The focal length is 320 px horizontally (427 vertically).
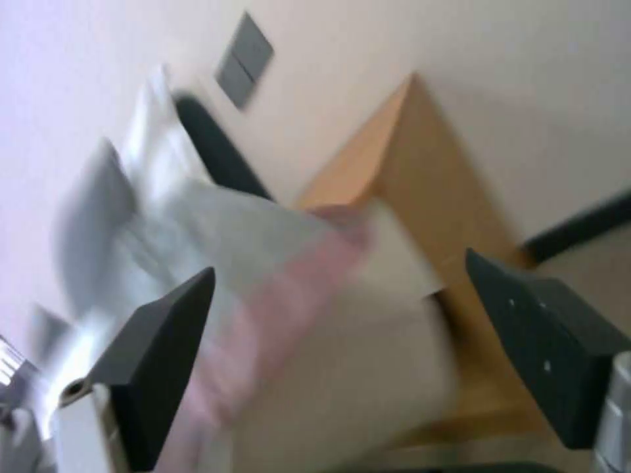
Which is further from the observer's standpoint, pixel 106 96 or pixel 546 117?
pixel 106 96

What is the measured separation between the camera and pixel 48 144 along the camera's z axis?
4.339ft

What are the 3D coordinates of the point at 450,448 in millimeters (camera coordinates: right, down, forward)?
(269, 314, 629)

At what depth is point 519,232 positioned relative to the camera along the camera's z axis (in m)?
0.740

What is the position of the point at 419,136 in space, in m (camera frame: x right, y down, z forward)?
(0.183, -0.134, 0.558)

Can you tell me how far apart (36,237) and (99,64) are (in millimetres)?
816

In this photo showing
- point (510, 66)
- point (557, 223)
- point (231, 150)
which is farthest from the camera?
point (231, 150)

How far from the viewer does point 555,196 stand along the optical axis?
673 millimetres

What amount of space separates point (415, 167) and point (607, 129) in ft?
1.302

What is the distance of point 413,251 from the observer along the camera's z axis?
1.486ft

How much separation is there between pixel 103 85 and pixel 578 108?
4.194 feet

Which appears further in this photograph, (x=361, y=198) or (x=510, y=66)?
(x=510, y=66)

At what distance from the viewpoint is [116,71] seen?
3.231 ft

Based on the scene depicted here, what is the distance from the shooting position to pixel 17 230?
1.408 meters

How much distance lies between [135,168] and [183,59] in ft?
0.850

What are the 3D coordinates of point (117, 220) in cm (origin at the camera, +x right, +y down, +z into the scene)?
(-48.4, -3.2, 77.5)

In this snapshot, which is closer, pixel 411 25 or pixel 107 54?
pixel 411 25

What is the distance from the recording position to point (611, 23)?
51.7 centimetres

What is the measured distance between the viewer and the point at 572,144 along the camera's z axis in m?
0.615

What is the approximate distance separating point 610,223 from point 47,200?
2.074 meters

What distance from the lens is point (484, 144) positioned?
0.679 metres

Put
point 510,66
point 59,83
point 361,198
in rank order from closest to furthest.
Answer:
1. point 361,198
2. point 510,66
3. point 59,83

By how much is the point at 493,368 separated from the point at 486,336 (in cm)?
13.4
